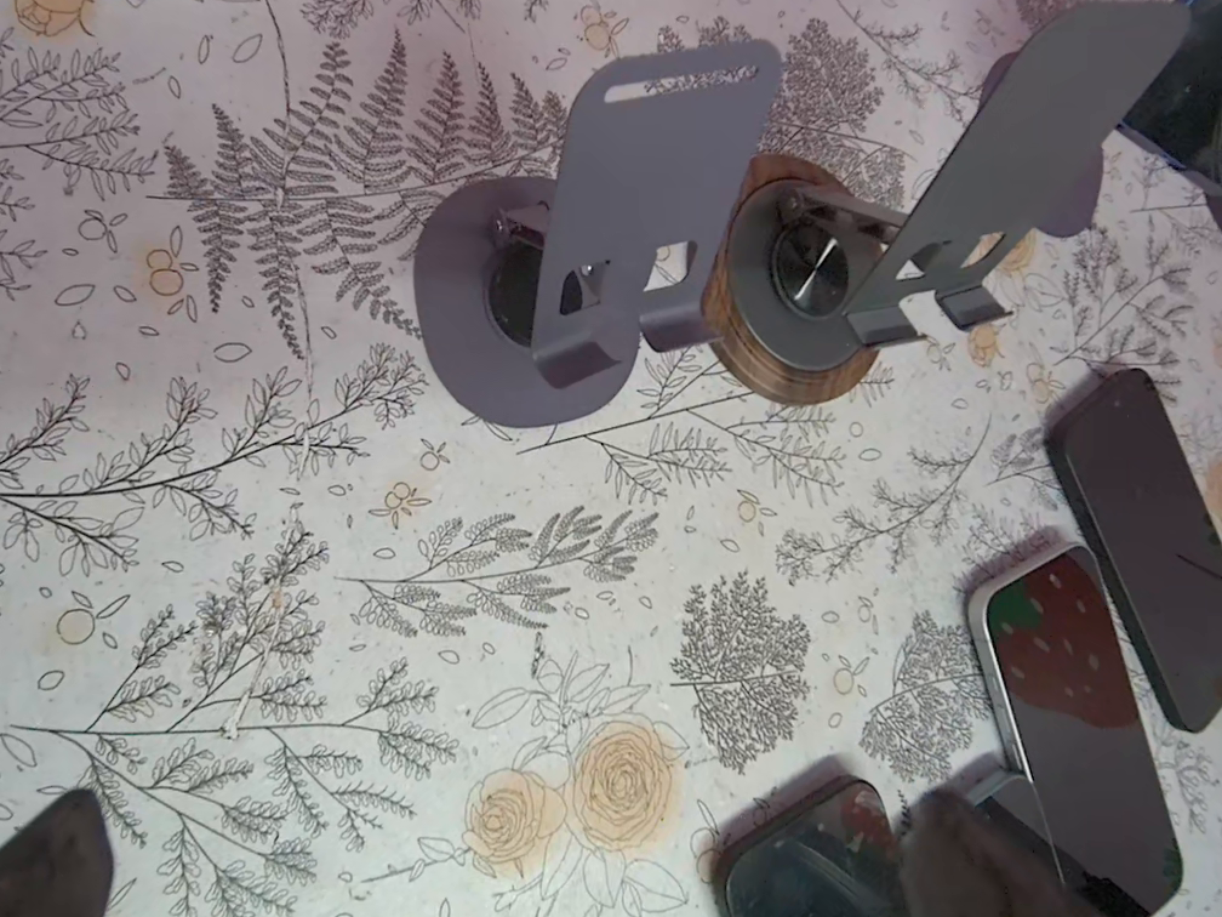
Whats the length of the bare grey phone stand near [487, 250] The real-world length of the bare grey phone stand near [487, 250] comes to approximately 130 mm.
Quick one: the dark phone near [1085, 810] or the bare grey phone stand near [487, 250], which is farther out from the camera? For the bare grey phone stand near [487, 250] versus the dark phone near [1085, 810], the deeper object is the dark phone.
